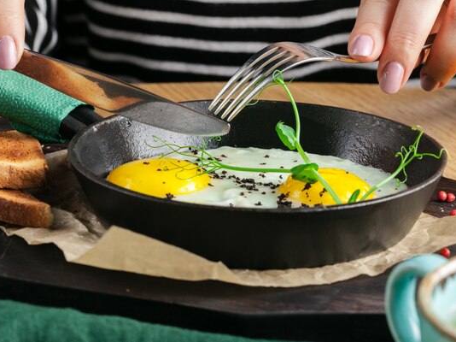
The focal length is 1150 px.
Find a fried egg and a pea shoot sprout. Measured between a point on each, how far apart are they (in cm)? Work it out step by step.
Fried egg: at (248, 182), depth ~ 57.1 cm
Pea shoot sprout: at (292, 144), depth ~ 56.6 cm
Difference in the image plane ~ 2.8 cm
Depth difference = 57.1 - 56.6 = 0.5 cm
Straight-line distance = sqrt(difference in the image plane**2 + depth difference**2) = sqrt(2.8**2 + 0.5**2) = 2.8 cm
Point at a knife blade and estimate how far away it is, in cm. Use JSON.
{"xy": [111, 93], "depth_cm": 56.6}
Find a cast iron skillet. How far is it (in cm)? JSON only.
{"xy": [263, 224], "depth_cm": 49.5}
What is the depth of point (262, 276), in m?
0.51
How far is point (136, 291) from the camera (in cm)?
49.5
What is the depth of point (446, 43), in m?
0.65
